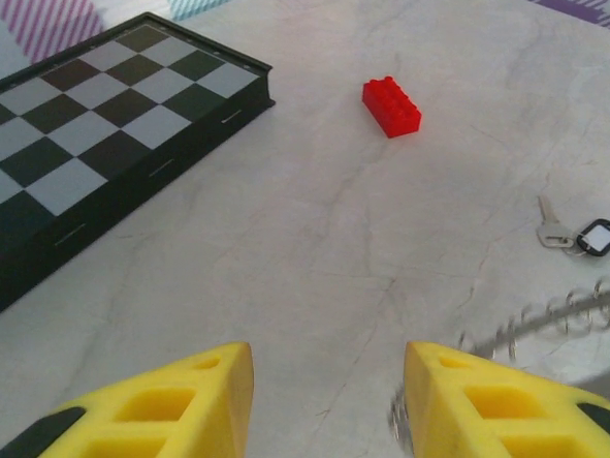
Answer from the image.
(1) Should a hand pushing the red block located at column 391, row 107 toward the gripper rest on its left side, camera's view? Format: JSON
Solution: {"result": "no"}
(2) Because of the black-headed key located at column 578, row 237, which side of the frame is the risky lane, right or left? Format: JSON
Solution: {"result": "right"}
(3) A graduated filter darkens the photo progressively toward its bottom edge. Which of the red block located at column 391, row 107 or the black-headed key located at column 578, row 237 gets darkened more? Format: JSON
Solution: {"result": "the black-headed key"}
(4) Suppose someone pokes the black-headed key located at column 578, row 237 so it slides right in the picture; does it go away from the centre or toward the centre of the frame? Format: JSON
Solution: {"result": "away from the centre"}
